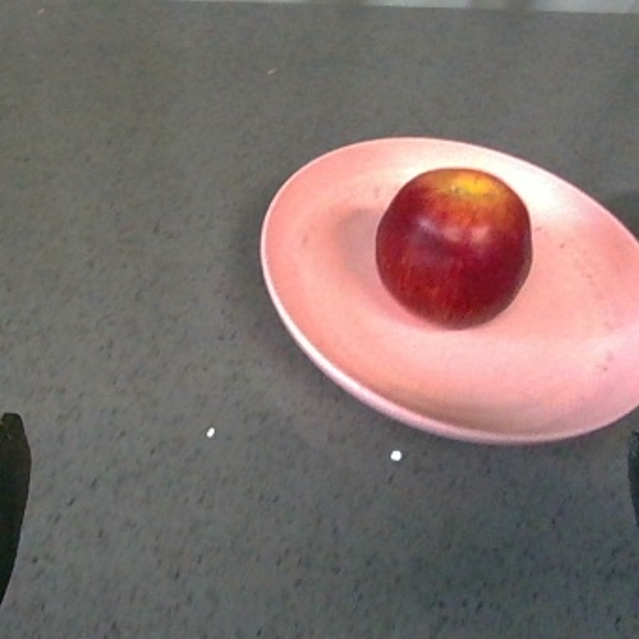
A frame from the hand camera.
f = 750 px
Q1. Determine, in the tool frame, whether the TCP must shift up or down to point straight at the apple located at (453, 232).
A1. down

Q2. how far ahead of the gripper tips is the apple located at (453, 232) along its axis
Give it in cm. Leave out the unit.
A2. 25.2

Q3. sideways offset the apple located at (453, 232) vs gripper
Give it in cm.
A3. right 8.8

